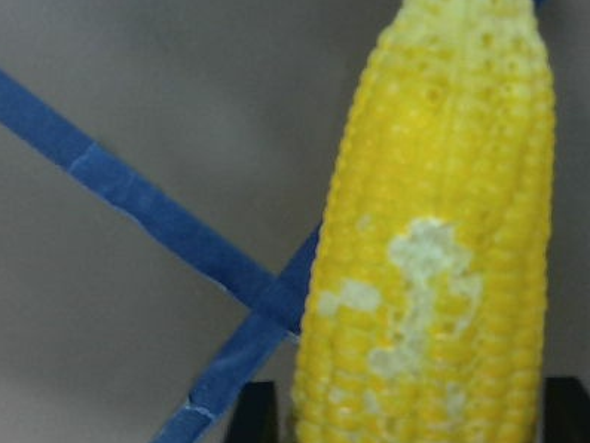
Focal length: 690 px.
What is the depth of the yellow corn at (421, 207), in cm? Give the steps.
Actual span ≈ 4.3 cm
Edge pixels: (328, 198), (548, 221)
Span in the image = √((548 - 328)² + (221 - 198)²) = 221 px
Depth = focal length × actual span / span in the image = 690 × 4.3 / 221 = 13.4 cm
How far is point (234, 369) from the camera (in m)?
0.166
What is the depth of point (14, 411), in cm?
16.4
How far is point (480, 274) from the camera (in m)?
0.127
